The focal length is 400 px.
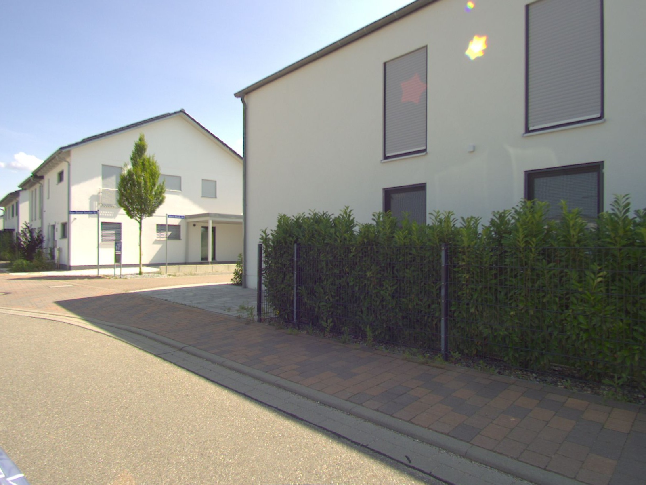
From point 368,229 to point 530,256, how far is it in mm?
2047

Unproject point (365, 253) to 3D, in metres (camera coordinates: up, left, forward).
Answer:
(-0.15, -0.58, 5.63)

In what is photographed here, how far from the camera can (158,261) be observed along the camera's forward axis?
76.4ft

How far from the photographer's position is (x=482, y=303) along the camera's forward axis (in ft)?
14.9

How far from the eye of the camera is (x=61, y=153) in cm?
1974

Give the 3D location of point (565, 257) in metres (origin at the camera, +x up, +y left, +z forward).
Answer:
(-0.15, -2.54, 4.37)

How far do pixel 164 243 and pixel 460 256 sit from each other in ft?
71.5

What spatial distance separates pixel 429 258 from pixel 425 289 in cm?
39

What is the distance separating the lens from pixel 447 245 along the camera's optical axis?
15.9 feet

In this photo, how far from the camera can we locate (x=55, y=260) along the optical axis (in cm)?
2293

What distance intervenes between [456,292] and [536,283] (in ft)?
2.79

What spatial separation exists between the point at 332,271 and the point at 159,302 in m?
5.64

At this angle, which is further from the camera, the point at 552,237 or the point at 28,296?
the point at 28,296

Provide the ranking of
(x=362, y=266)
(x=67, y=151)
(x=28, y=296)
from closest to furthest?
(x=362, y=266) < (x=28, y=296) < (x=67, y=151)

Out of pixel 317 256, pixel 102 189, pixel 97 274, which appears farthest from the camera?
pixel 102 189

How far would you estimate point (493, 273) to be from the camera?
4584 mm

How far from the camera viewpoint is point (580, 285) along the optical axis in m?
4.06

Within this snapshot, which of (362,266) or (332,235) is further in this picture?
(332,235)

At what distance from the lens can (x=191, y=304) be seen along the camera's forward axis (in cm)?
924

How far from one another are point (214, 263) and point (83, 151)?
961 cm

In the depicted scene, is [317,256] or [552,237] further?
[317,256]

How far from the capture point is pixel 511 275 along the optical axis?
4595mm

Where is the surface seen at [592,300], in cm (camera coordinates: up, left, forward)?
(-52, -251, 389)
